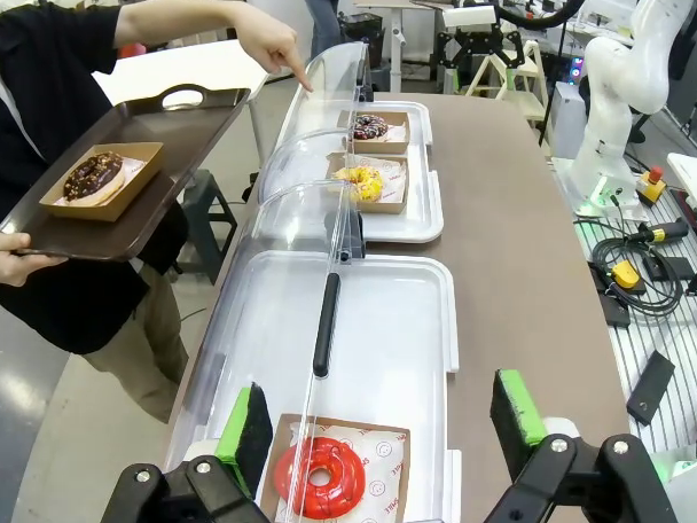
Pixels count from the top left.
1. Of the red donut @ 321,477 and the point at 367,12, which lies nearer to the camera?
the red donut @ 321,477
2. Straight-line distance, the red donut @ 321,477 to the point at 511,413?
34.8 centimeters
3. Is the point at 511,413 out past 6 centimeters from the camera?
yes
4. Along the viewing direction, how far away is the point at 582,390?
46.8 centimeters
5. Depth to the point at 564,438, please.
9.2 centimeters
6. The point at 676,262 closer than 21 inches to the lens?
no
